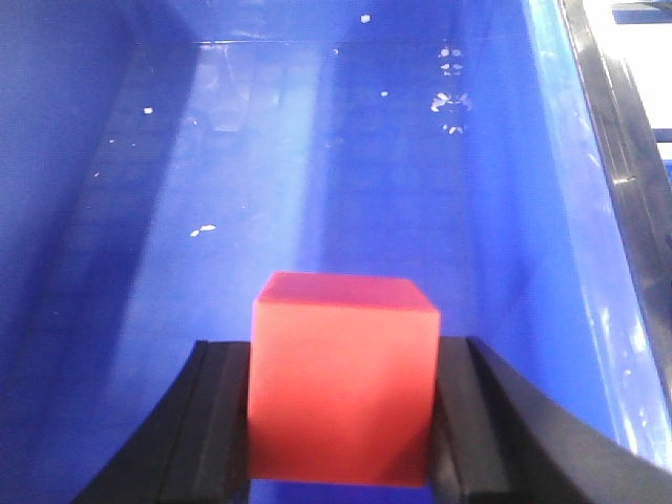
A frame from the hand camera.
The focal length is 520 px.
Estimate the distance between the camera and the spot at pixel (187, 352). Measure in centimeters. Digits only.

34.9

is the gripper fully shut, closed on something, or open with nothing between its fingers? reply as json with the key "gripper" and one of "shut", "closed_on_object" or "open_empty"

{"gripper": "closed_on_object"}

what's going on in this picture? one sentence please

a dark two-fingered gripper has a red block between its fingers, above the inside of a blue bin with a few white scuffs or bright spots on it.

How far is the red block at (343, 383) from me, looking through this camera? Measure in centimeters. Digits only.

8.9

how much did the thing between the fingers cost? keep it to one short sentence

i can't tell its price from a photo.

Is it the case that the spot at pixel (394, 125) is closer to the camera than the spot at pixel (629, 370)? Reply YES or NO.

NO

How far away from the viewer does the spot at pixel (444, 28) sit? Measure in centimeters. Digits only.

49.9

